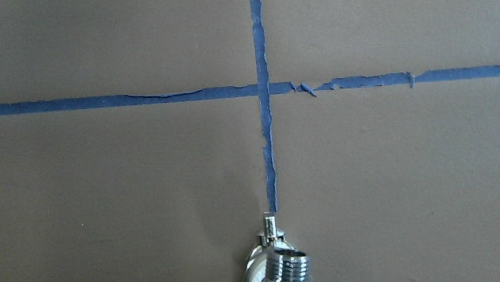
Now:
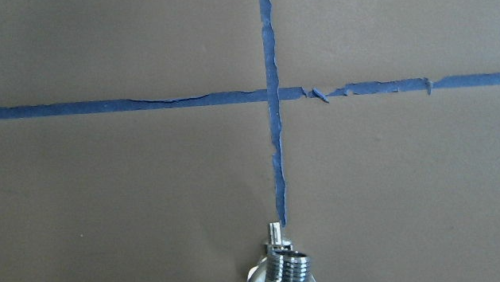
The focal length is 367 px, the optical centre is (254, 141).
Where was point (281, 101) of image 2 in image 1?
[271, 95]
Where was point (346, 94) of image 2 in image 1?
[332, 88]
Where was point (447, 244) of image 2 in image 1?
[429, 228]
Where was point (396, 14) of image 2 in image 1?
[380, 12]
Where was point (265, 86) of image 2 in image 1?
[256, 81]
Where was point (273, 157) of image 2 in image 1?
[264, 148]
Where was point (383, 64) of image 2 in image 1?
[368, 59]
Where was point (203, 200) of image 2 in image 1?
[198, 190]
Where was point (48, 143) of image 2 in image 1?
[49, 138]
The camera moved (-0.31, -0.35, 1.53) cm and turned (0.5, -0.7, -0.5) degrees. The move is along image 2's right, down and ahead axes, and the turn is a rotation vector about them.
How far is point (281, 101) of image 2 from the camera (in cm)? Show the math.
Match in image 1: (271, 95)
Lens distortion: small
Corrected for the turn = (271, 95) rotated by (-0.5, 0.7, 0.5) degrees = (276, 98)
Disparity in x = 276 − 281 = -5 px, too small to triangulate
Depth ≈ 29.8 cm
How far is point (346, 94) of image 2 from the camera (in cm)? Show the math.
Match in image 1: (332, 88)
Lens distortion: small
Corrected for the turn = (332, 88) rotated by (-0.5, 0.7, 0.5) degrees = (337, 92)
Disparity in x = 337 − 346 = -9 px, too small to triangulate
Depth ≈ 29.9 cm
